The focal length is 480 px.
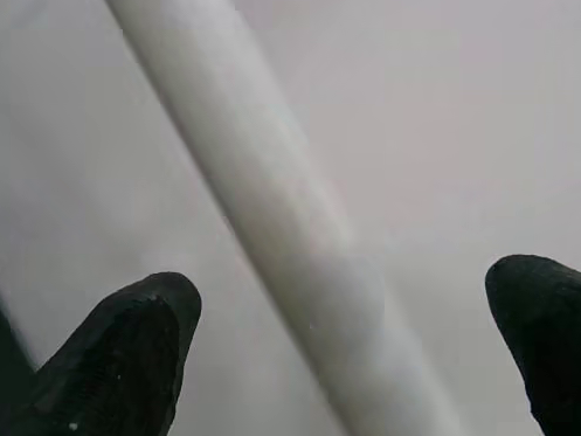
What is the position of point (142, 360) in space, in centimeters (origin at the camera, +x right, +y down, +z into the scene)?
(-2.3, 2.2, 7.3)

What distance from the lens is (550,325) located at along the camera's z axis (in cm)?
7.5

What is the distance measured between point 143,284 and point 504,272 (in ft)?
0.23

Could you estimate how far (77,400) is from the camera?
6.1cm

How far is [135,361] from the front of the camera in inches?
2.82

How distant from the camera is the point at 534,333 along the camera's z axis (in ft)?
0.26

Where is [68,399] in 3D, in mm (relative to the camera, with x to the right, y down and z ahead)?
(-28, 23, 61)

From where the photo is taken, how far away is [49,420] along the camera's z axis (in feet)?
0.19

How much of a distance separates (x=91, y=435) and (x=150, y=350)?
0.059 ft

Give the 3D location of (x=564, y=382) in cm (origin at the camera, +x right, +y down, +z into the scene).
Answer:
(4.2, 2.5, 7.0)

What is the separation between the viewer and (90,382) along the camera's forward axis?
0.06m

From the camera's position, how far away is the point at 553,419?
7.3 cm

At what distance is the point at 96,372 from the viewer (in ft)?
0.21

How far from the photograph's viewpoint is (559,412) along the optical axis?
7.1 cm
